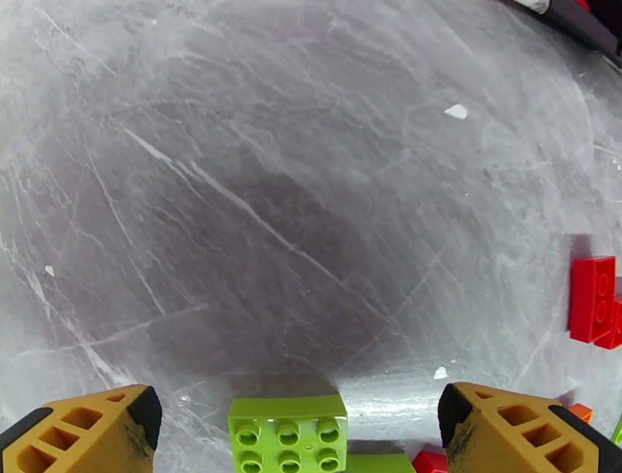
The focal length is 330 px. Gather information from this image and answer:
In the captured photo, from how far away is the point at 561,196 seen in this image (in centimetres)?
14.2

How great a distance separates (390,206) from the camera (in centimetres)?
13.6

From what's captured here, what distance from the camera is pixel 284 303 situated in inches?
5.25

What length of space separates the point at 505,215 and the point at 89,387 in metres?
0.232

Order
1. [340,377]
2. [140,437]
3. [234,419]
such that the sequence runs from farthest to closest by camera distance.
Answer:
1. [340,377]
2. [234,419]
3. [140,437]

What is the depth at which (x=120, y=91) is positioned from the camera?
12.9cm

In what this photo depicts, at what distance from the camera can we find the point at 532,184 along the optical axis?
5.54 inches

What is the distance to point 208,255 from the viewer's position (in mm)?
132

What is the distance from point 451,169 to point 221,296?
4.64 inches

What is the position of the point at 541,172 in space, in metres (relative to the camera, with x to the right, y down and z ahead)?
(0.137, -0.042, 0.141)

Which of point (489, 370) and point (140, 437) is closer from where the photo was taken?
point (140, 437)

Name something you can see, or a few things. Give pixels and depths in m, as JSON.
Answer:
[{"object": "green brick", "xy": [288, 432], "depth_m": 0.113}]

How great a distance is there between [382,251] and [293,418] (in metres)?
0.078

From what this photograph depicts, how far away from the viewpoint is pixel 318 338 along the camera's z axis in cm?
13.4

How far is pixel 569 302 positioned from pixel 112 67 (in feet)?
0.968

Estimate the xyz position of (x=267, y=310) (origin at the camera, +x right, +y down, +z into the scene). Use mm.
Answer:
(-14, 26, 133)

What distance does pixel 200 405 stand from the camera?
13.1 cm

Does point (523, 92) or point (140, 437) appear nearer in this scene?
point (140, 437)
